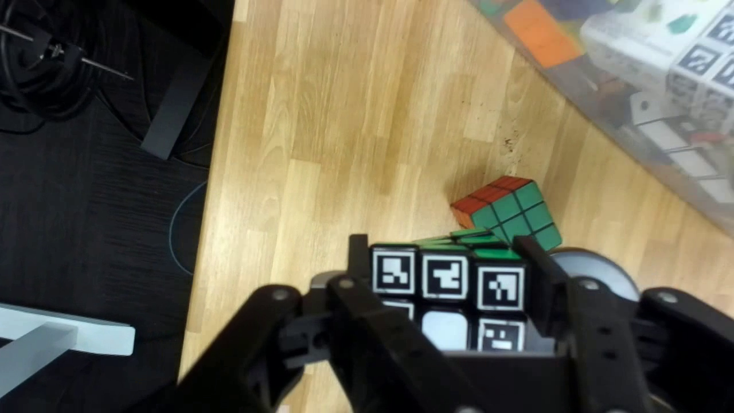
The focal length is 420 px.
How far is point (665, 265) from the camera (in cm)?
38.9
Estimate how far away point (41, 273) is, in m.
1.06
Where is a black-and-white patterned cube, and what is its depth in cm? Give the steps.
Pixel: (500, 337)
Opposite edges: (477, 334), (524, 337)
Apparent size = √((524 − 477)² + (337 − 334)²) = 47 px
Actual size ≈ 1.5 cm
Depth = focal length × actual size ÷ apparent size = 420 × 1.5 ÷ 47 = 13.4 cm
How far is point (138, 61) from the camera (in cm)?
98.7
